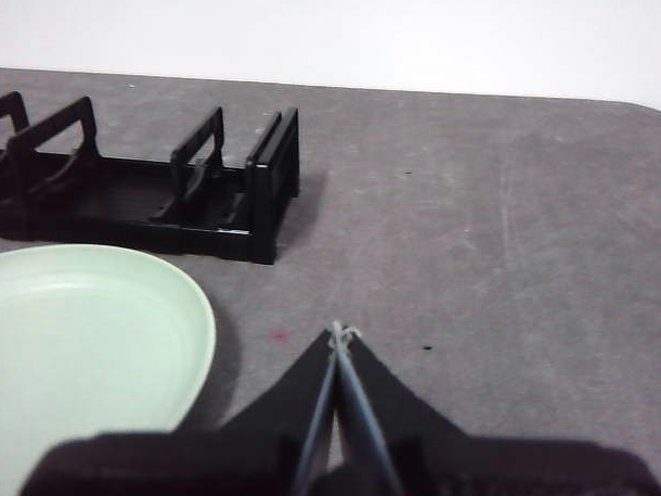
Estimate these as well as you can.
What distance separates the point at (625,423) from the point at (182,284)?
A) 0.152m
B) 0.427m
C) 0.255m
C
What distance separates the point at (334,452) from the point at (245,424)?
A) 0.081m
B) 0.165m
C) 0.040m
B
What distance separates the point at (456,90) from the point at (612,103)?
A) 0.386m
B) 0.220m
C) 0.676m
B
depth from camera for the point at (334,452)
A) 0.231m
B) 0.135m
A
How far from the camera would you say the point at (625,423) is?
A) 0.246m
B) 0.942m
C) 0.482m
A
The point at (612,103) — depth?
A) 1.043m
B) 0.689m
B
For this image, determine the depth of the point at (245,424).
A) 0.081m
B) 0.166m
A
